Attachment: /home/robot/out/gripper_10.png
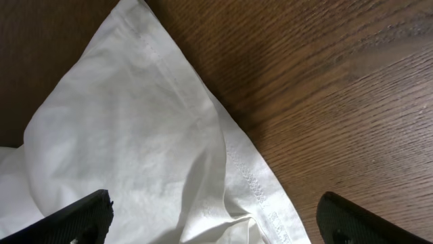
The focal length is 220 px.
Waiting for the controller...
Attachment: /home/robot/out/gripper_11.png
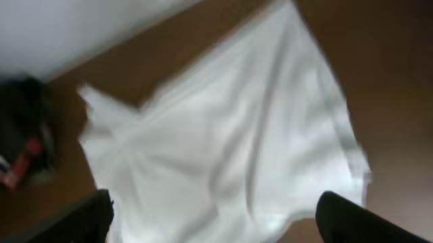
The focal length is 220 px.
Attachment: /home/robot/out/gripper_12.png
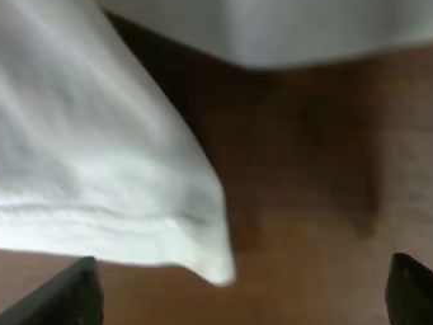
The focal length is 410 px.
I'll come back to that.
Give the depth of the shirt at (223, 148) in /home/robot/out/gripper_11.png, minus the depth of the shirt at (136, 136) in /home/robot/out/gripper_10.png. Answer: 11.8 in.
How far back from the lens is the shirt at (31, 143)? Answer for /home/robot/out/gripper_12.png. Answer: 4.1 in.
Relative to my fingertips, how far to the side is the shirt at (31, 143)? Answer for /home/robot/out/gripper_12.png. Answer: Left 2.2 in.
